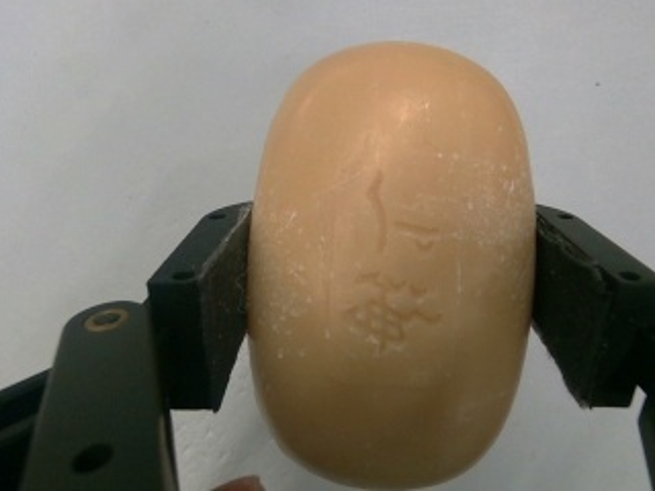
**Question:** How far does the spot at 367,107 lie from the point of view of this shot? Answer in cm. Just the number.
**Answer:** 8.4

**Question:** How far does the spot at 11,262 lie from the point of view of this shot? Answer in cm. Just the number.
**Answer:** 16.4

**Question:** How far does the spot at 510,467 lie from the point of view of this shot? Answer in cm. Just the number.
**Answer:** 15.0

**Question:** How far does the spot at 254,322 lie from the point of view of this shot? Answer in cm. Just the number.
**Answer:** 9.2

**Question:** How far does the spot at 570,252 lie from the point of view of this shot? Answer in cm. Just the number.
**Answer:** 8.3

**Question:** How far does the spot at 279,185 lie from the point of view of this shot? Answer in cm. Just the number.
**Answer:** 8.9

